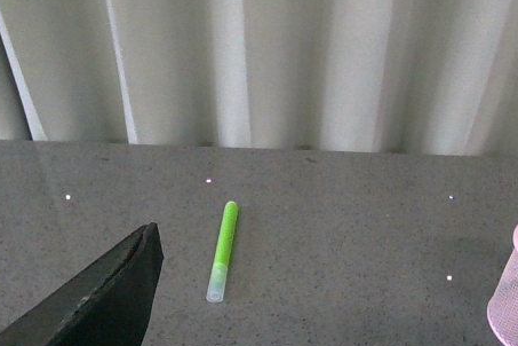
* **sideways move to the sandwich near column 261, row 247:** Not in the image.
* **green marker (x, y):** column 223, row 251
